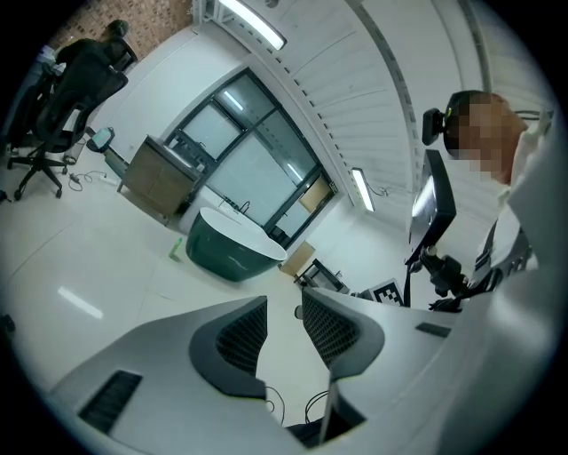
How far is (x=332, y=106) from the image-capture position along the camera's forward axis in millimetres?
1663

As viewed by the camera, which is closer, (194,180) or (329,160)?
(194,180)

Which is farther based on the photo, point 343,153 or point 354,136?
point 343,153

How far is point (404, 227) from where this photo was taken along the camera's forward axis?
246.9 cm

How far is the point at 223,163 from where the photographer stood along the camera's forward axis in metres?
2.116

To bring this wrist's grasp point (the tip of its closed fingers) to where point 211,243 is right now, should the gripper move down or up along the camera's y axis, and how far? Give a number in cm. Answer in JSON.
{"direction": "down", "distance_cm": 12.8}

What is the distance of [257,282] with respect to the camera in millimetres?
2022

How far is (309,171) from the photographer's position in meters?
2.979

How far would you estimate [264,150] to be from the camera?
7.639 ft

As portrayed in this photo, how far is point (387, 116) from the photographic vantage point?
119.4cm

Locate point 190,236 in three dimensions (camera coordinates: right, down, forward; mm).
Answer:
(-1027, 121, 1268)

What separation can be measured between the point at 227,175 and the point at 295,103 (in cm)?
173.7

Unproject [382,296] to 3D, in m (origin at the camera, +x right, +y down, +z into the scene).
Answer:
(0.163, 0.119, 0.182)

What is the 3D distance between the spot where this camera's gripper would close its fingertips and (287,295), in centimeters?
256.8

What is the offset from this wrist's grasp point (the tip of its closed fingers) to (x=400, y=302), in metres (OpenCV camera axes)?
(0.193, 0.081, 0.063)

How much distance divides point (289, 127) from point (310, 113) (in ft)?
1.761

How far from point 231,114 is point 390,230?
13.412 ft

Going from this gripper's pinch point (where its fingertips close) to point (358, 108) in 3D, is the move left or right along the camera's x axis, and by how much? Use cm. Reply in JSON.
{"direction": "right", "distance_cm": 102.5}

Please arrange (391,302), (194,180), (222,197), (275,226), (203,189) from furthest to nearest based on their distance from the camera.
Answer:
(275,226) > (222,197) > (203,189) > (194,180) > (391,302)

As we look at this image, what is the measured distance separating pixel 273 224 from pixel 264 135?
1.853 m

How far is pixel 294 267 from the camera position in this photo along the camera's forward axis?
3.492m

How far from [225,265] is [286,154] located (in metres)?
2.341

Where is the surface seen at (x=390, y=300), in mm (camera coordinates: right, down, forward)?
(179, 128, 176)

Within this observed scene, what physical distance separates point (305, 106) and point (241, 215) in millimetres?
2319

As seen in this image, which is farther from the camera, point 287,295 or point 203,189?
point 287,295

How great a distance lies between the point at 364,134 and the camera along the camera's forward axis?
68.14 inches

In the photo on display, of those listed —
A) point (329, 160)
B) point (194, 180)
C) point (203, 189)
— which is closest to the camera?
point (194, 180)
